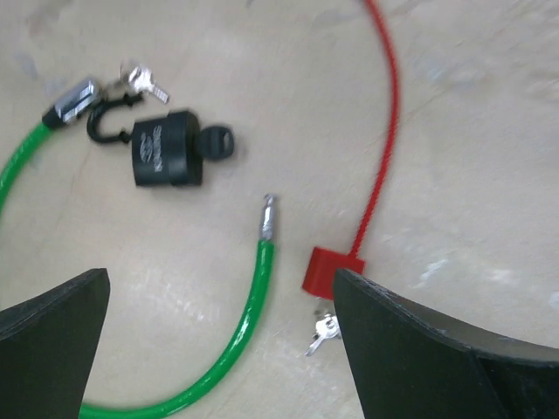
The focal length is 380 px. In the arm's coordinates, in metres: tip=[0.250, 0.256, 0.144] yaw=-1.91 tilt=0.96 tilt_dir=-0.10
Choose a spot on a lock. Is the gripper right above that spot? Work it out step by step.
Lock: at (172, 146)
Where the gripper would land: (280, 270)
Error right in the image ≈ -0.070 m
Error up in the image ≈ 0.089 m
Image right, in the arm's axes = (cos(yaw), sin(yaw)) = (cos(-1.91), sin(-1.91)) = (-0.333, -0.943)
Image up, in the arm's axes = (-sin(yaw), cos(yaw)) = (0.943, -0.333)
Move = error right × image right + error up × image up = -0.070 × (-0.333, -0.943) + 0.089 × (0.943, -0.333) = (0.107, 0.036) m
New position = tip + move = (0.250, 0.256) + (0.107, 0.036) = (0.357, 0.292) m
Length of the move = √(0.107² + 0.036²) = 0.113 m
Lined up (within 0.02 m)? 0.113 ≥ 0.02, so no
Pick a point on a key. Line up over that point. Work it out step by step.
Key: at (136, 74)
Where the gripper would land: (280, 270)
Error right in the image ≈ -0.116 m
Error up in the image ≈ 0.161 m
Image right, in the arm's axes = (cos(yaw), sin(yaw)) = (cos(-1.91), sin(-1.91)) = (-0.333, -0.943)
Image up, in the arm's axes = (-sin(yaw), cos(yaw)) = (0.943, -0.333)
Move = error right × image right + error up × image up = -0.116 × (-0.333, -0.943) + 0.161 × (0.943, -0.333) = (0.190, 0.056) m
New position = tip + move = (0.250, 0.256) + (0.190, 0.056) = (0.440, 0.312) m
Length of the move = √(0.190² + 0.056²) = 0.198 m
Lined up already (within 0.02 m)? 0.198 ≥ 0.02, so no
